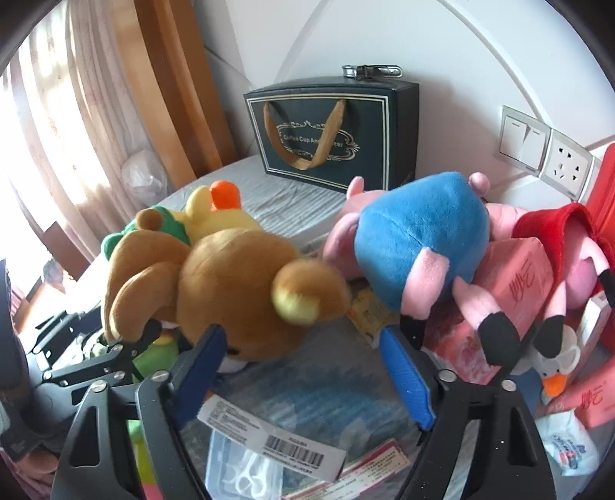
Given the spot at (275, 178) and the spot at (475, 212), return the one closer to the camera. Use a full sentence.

Looking at the spot at (275, 178) and the spot at (475, 212), the camera sits closer to the spot at (475, 212).

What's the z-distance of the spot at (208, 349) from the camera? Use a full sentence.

In this image, the depth of the spot at (208, 349) is roughly 0.096 meters.

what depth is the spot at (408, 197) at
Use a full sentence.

The picture puts the spot at (408, 197) at a depth of 0.129 meters.

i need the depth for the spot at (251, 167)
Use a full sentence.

Measured from the camera, the spot at (251, 167) is 0.510 meters away.

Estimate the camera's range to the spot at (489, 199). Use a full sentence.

In camera coordinates, the spot at (489, 199) has a depth of 0.291 meters.

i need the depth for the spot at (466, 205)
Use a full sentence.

Measured from the camera, the spot at (466, 205) is 0.116 meters away.

